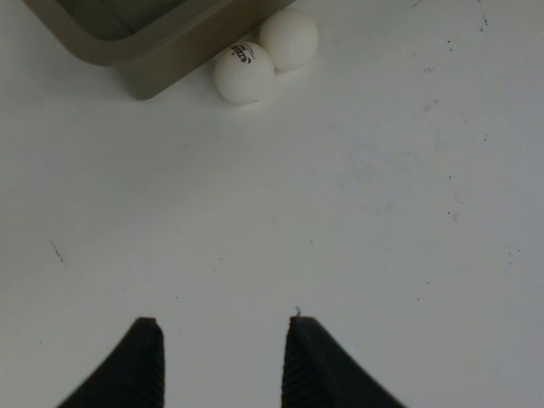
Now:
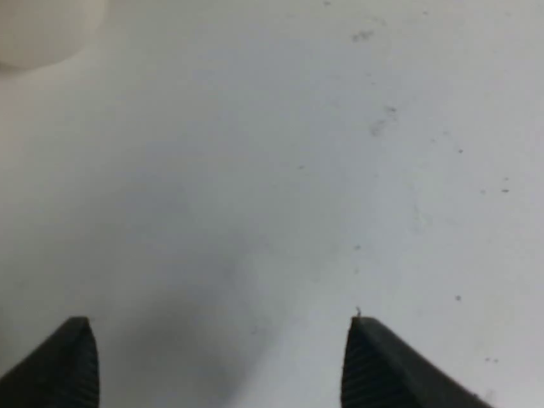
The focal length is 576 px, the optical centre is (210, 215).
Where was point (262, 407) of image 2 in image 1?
[353, 200]
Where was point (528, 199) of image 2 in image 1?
[494, 146]
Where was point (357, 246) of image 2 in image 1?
[406, 152]
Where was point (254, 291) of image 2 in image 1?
[358, 161]
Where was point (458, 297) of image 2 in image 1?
[448, 178]
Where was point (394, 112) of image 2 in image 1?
[436, 103]
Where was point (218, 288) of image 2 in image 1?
[344, 158]
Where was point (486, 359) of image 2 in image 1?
[455, 202]
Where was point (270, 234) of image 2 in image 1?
[368, 143]
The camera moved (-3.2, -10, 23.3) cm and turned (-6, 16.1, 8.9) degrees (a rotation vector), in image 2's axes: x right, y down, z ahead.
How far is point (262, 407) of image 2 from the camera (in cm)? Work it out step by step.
Match in image 1: (353, 200)
Lens distortion: small
Without the rotation = (353, 200) rotated by (6, -16.1, -8.9) degrees = (181, 131)
Shift in y = 131 − 407 = -276 px
Pixels from centre = 131 − 215 = -84 px
Depth = (focal length × move down − pixels from centre × move ahead) / shift = (576 × (-10) − (-84) × 23.3) / (-276) = (-5760 − (-1957.2)) / (-276) = -3802.8 / (-276) = 13.8 cm
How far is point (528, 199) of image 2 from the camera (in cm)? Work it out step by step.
Match in image 1: (494, 146)
Lens distortion: small
Without the rotation = (494, 146) rotated by (6, -16.1, -8.9) degrees = (300, 64)
Shift in x = 300 − 528 = -228 px
Pixels from centre = 300 − 210 = 90 px
Depth = (focal length × move right − pixels from centre × move ahead) / shift = (576 × (-3.2) − 90 × 23.3) / (-228) = (-1843.2 − 2097) / (-228) = -3940.2 / (-228) = 17.3 cm
